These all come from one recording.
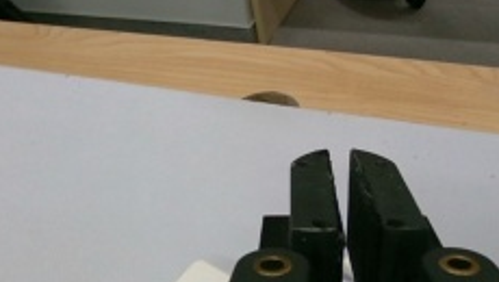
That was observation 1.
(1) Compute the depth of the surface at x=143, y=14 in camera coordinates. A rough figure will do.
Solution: approximately 159 centimetres
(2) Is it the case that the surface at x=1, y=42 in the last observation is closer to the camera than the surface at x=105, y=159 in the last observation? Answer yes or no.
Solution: no
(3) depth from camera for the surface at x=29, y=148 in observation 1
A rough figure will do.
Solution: approximately 30 centimetres
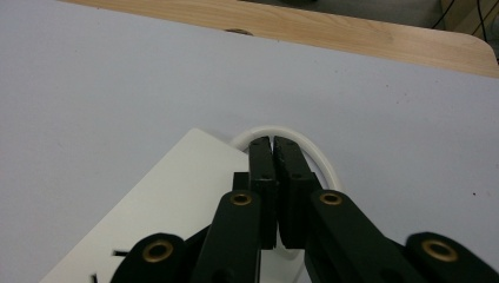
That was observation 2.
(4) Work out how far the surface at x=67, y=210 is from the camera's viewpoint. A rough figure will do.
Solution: approximately 14 centimetres
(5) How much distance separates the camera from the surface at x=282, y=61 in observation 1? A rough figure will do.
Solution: approximately 38 centimetres
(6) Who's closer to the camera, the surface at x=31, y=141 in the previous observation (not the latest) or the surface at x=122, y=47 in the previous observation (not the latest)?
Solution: the surface at x=31, y=141 in the previous observation (not the latest)
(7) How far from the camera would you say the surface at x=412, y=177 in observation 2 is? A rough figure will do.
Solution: approximately 15 centimetres
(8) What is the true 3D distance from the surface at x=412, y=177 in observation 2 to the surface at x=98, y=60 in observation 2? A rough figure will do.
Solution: approximately 26 centimetres
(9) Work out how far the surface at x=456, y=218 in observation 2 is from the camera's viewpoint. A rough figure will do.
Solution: approximately 14 centimetres
